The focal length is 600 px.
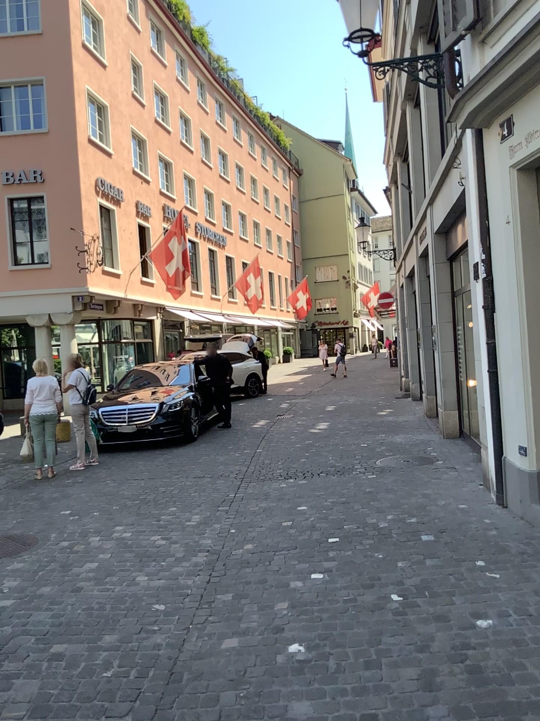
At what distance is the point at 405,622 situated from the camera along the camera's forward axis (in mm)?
3213

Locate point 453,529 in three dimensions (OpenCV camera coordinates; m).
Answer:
(1.41, 1.32, 4.63)

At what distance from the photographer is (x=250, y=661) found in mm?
2984

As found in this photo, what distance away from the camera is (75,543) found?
4938 mm

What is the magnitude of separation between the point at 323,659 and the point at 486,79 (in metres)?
4.08

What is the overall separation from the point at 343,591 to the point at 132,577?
151cm

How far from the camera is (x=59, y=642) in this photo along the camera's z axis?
3.30 metres

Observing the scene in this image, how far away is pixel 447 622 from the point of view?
3170 millimetres

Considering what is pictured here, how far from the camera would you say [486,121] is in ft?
15.9

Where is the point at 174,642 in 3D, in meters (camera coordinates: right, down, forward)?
(-0.52, 1.53, 3.24)

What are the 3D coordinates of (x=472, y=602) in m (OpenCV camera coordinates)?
(1.13, 1.37, 3.37)

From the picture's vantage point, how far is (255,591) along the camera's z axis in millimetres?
3801

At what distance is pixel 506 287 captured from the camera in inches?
184

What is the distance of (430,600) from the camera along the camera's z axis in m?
3.45
